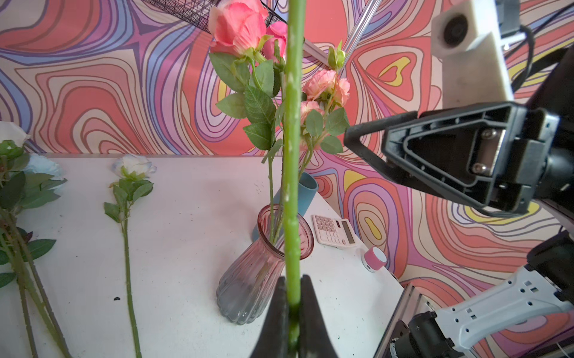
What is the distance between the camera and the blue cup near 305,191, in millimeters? Around 439 mm.
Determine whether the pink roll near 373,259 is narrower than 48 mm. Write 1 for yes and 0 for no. 0
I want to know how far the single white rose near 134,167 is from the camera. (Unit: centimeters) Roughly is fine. Around 48 cm.
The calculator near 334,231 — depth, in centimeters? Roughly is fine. Around 71 cm.
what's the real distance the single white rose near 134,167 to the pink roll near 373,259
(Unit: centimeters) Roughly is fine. Around 73 cm.
